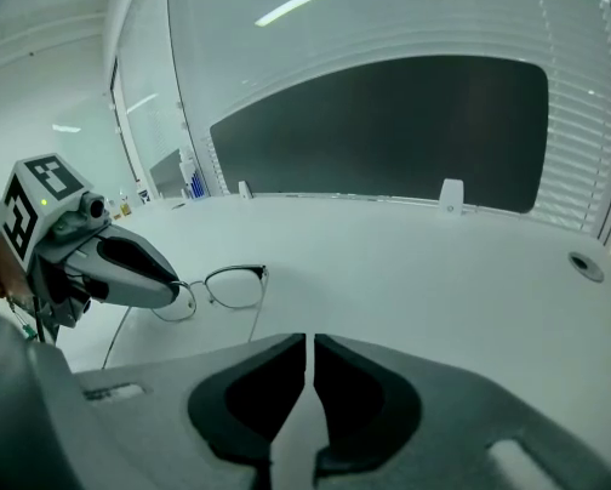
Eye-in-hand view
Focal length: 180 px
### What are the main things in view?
glasses, two grippers, white table, dark panel, window blinds

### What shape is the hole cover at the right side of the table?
It looks oval from this angle.

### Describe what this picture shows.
A robot gripper on the left is at a pair of glasses on a white table, with another gripper's black-tipped jaws in the foreground and a dark panel standing at the back.

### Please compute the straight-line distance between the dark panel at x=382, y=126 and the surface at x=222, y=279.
Roughly 34.4 centimetres.

